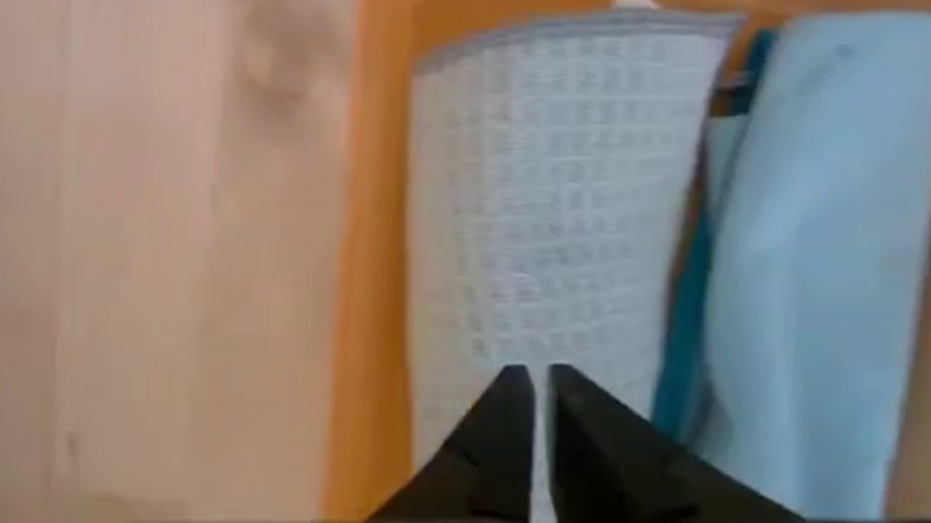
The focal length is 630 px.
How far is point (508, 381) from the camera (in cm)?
9.7
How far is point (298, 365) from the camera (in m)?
0.206
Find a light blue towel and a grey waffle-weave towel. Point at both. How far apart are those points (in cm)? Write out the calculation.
Light blue towel: at (833, 226), depth ≈ 17.0 cm
Grey waffle-weave towel: at (553, 226), depth ≈ 15.8 cm
Gap across the image ≈ 7.8 cm
Depth gap = 17.0 − 15.8 = 1.2 cm
Total distance = √(gap across the image² + depth gap²) = √(7.8² + 1.2²) = 7.9 cm
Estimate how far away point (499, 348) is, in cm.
16.0
